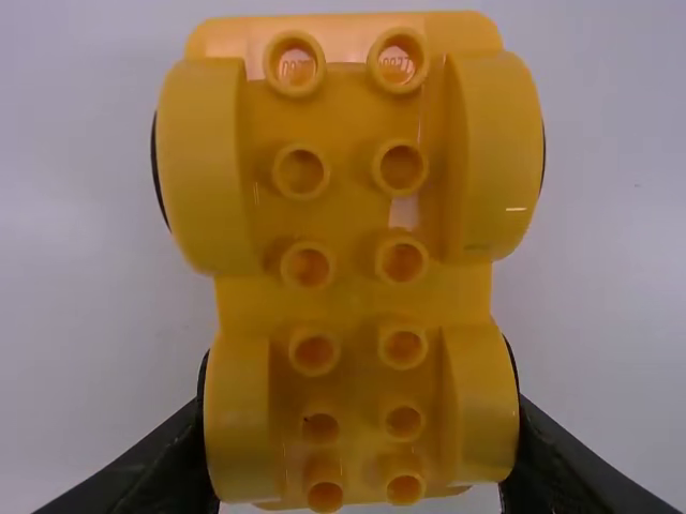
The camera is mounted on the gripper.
Query: is point [405, 210] closer than 1 in to the camera
Reply YES or NO.
Result: NO
Query: does point [118, 166] sit further than 3 in away from the lens
Reply YES or NO.
Result: YES
Query: Tell me how far into the scene point [183, 296] sits, measured from the camera. Use inches.
Result: 5 in
